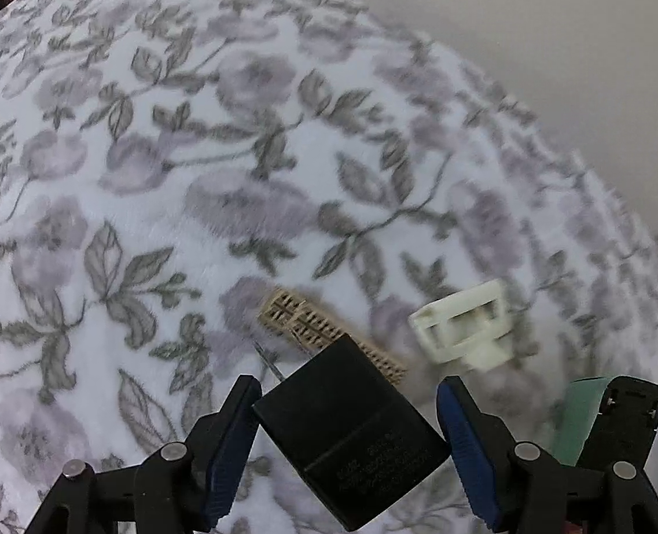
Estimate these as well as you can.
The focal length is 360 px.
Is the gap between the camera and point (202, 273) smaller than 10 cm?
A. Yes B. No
B
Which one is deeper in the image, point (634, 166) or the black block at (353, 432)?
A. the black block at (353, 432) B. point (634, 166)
B
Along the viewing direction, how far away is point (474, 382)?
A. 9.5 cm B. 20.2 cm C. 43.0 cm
B
